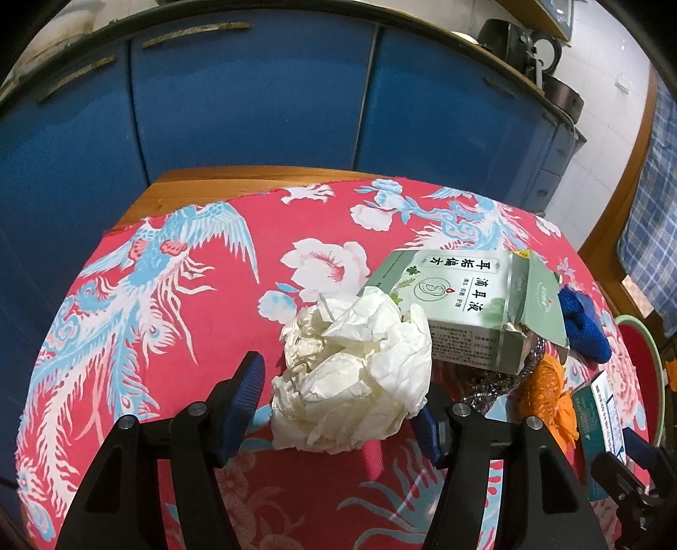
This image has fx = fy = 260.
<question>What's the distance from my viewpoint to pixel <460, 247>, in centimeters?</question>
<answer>20.6 cm</answer>
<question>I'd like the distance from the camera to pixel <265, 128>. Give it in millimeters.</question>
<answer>349 mm</answer>
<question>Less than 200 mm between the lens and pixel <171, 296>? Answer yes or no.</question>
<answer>Yes</answer>
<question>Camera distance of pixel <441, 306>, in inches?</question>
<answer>3.9 in</answer>
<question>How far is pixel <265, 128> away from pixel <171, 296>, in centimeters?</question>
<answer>33.2 cm</answer>
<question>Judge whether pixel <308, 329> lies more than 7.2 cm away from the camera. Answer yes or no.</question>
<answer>Yes</answer>
